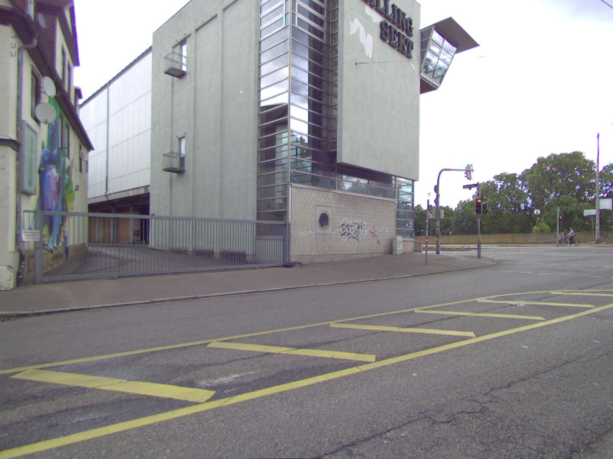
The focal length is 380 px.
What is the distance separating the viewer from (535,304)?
25.5 ft

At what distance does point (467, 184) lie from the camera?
21.3 metres

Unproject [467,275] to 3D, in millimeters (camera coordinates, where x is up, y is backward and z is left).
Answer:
(-1449, -12648, -5273)

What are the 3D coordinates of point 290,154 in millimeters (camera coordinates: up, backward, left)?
(3405, -17785, 736)

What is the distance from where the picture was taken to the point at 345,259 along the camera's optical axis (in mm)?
18804

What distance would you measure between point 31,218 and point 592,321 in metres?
12.9

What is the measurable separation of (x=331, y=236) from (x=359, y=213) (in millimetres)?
2806

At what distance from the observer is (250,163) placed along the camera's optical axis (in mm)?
19153

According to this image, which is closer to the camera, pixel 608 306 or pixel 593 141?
pixel 608 306

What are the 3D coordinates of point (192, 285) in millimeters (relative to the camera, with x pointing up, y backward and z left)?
(-1490, -10312, 3160)

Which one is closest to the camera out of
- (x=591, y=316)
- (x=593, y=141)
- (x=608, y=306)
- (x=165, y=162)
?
(x=591, y=316)

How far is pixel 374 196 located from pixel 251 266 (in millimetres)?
10472

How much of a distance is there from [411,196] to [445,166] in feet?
12.9

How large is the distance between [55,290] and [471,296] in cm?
988

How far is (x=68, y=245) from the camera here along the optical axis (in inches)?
680

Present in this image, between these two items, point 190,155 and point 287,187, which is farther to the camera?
point 190,155

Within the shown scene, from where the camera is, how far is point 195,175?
903 inches

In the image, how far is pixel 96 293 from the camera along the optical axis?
28.9ft

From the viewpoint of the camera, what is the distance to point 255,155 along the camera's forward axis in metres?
19.2

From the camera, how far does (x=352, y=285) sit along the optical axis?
10.7 metres

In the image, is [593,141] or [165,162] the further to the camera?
[593,141]

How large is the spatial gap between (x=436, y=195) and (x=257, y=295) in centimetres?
2078

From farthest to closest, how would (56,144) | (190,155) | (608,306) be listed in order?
(190,155) > (56,144) > (608,306)
